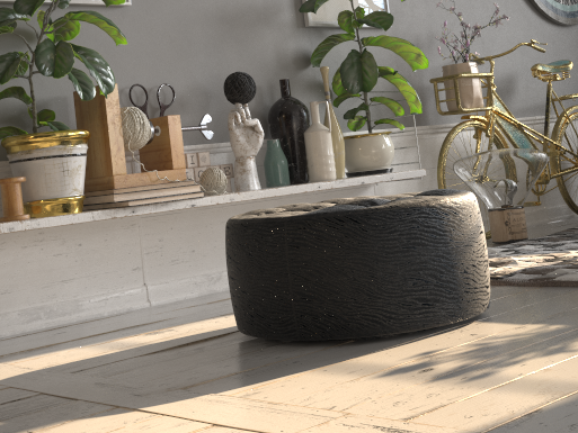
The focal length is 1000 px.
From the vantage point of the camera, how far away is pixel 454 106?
494 centimetres

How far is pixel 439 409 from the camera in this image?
6.08 feet

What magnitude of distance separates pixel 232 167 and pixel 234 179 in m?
0.06

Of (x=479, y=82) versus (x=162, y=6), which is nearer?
(x=162, y=6)

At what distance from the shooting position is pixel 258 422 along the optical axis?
1.88 meters

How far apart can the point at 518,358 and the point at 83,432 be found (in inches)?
36.6

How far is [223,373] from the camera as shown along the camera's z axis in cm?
236

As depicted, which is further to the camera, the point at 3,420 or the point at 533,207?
the point at 533,207

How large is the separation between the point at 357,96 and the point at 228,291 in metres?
1.10

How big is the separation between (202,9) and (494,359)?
7.63 feet

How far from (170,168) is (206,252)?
21.0 inches

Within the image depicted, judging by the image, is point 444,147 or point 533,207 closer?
point 444,147

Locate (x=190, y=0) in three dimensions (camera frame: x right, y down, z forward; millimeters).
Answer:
(-403, -892, 4039)

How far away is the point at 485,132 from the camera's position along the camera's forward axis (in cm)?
508

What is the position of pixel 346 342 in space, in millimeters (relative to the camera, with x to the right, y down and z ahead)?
(144, 319, 2622)

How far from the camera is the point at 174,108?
156 inches

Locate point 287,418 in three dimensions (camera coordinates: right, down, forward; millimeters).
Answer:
(-4, 368, 1882)

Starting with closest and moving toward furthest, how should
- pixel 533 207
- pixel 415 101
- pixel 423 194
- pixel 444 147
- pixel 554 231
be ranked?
pixel 423 194 → pixel 415 101 → pixel 444 147 → pixel 554 231 → pixel 533 207

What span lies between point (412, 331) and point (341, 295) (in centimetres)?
20

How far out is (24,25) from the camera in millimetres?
3495

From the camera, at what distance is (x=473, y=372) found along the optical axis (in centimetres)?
212

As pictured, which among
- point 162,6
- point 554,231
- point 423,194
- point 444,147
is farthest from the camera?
point 554,231

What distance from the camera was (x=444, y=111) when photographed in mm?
4961
